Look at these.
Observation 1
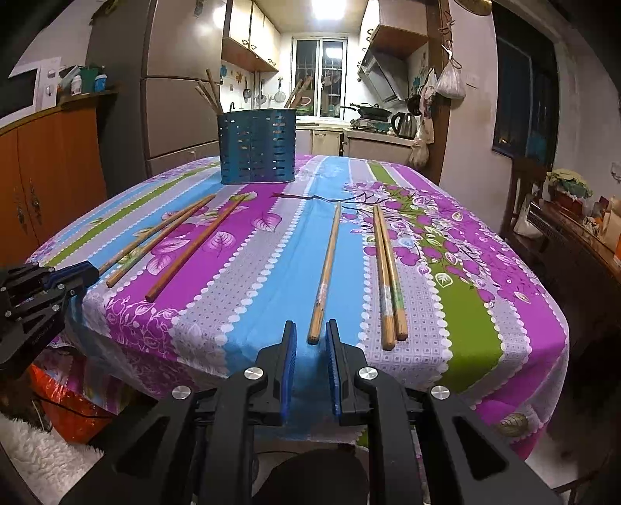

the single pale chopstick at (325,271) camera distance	7.4 inches
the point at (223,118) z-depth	14.1 inches
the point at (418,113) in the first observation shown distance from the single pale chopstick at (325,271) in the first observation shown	60.8 inches
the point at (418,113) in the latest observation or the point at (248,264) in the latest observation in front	the point at (248,264) in the latest observation
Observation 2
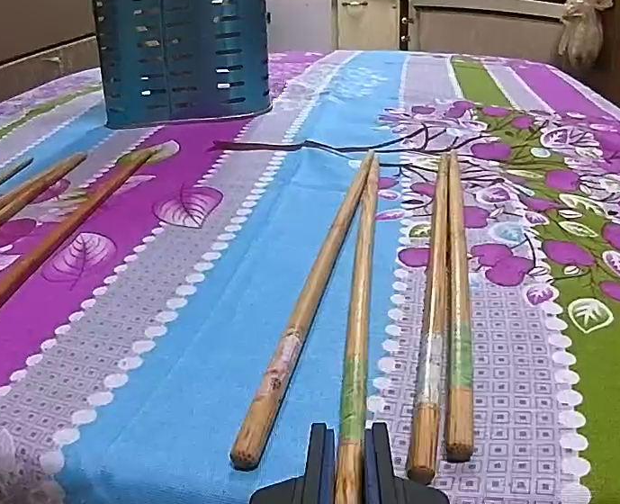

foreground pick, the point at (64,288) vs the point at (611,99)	the point at (64,288)
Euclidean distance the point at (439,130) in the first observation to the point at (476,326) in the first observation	57.8 inches
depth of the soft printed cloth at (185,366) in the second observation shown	6.6 inches
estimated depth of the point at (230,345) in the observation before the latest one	5.1 inches
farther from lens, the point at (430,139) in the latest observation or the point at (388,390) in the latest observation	the point at (430,139) in the latest observation
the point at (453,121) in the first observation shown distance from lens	40.6 inches
